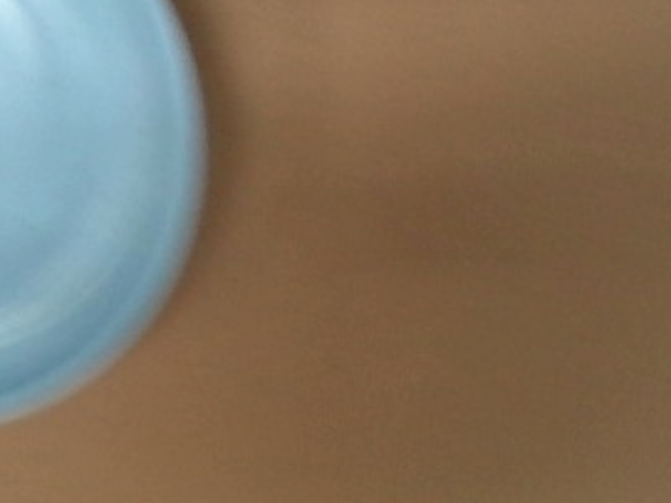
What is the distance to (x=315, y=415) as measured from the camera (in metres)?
0.34

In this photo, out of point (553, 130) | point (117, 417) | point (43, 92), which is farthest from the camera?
point (117, 417)

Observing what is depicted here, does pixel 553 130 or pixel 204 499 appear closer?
pixel 553 130

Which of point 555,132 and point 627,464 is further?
point 627,464

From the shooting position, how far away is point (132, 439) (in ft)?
1.13

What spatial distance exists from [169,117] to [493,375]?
0.481 ft

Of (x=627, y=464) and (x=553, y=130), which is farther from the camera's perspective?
(x=627, y=464)

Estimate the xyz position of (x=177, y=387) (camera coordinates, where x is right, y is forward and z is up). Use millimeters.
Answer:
(-56, 337, -48)

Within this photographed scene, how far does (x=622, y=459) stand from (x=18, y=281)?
0.22 meters

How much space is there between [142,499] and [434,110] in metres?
0.18

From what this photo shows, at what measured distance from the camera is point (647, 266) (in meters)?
0.33

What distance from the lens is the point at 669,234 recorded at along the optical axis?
0.33 m

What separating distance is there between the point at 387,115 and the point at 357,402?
0.10 meters

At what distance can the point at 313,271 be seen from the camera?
1.062 ft

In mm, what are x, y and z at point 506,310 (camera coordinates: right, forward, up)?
(57, 334, -20)

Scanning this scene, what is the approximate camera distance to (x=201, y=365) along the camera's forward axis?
33.4 cm

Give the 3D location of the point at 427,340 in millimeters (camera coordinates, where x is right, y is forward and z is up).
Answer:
(30, 336, -30)

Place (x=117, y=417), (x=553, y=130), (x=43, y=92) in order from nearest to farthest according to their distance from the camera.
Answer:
(x=43, y=92) → (x=553, y=130) → (x=117, y=417)

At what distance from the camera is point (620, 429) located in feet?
1.16

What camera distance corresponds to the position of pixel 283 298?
32.7cm

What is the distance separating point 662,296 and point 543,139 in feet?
0.23

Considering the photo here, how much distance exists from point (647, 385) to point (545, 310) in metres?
0.05

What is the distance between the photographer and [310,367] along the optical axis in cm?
33.7
